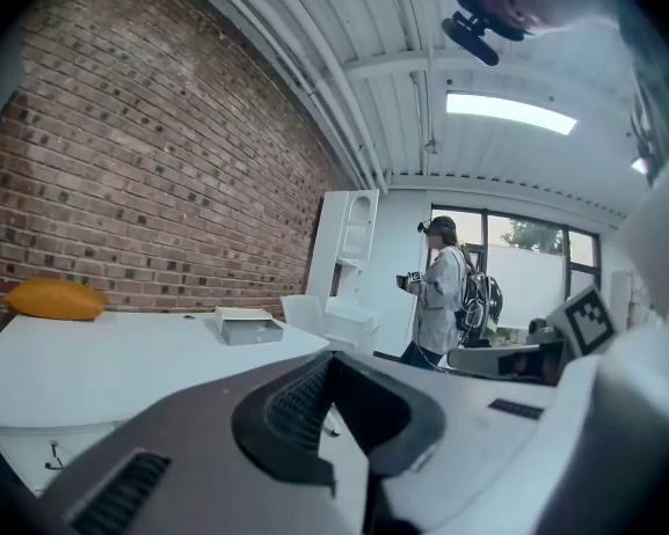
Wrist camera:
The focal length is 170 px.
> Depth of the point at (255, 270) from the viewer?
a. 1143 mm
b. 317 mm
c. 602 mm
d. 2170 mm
a. 1143 mm
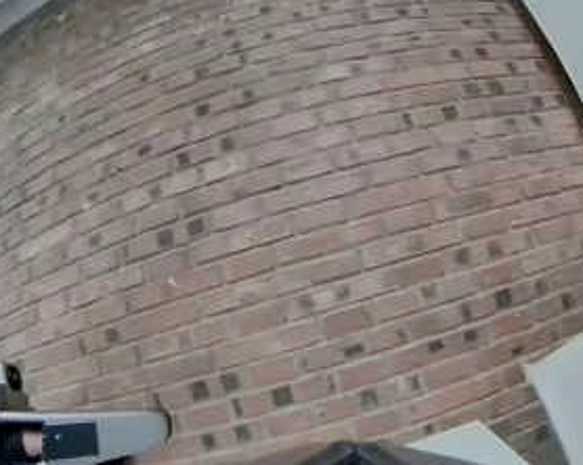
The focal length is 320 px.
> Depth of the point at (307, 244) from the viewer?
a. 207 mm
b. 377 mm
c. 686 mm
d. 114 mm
c. 686 mm
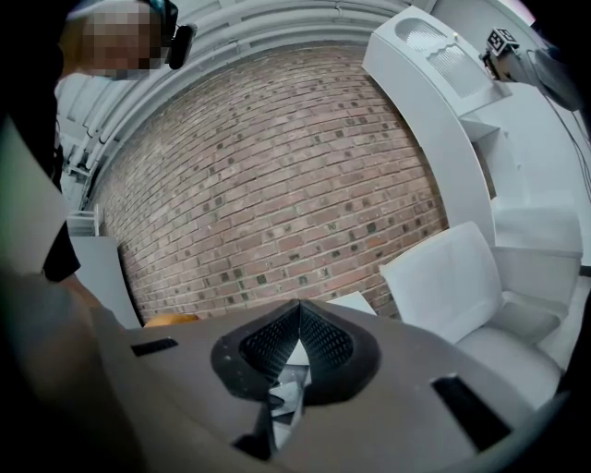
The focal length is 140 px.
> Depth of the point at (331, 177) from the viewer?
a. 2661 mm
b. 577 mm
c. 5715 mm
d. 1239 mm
b. 577 mm
